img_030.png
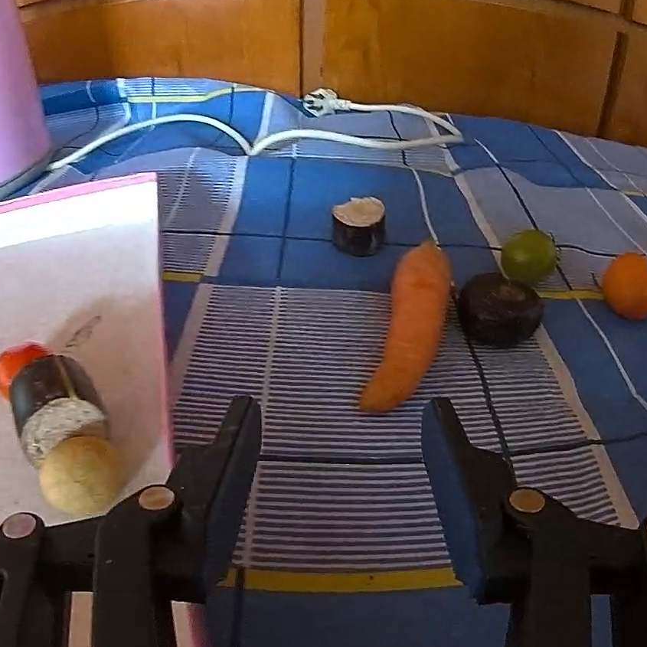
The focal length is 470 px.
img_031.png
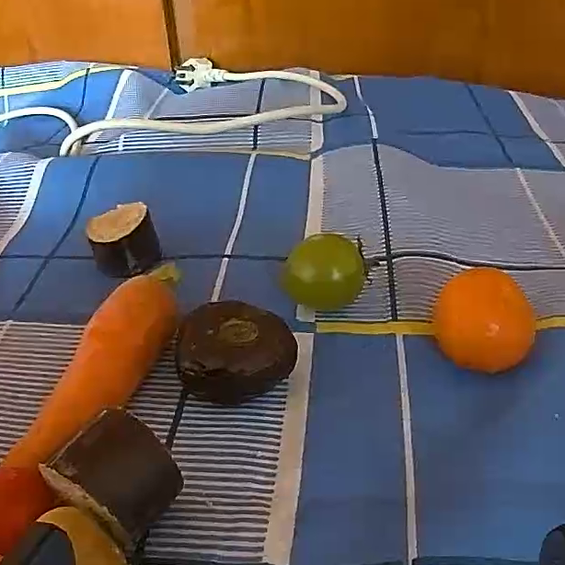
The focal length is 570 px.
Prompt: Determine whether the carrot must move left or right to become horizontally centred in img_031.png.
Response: Right

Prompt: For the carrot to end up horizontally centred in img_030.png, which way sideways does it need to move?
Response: Left

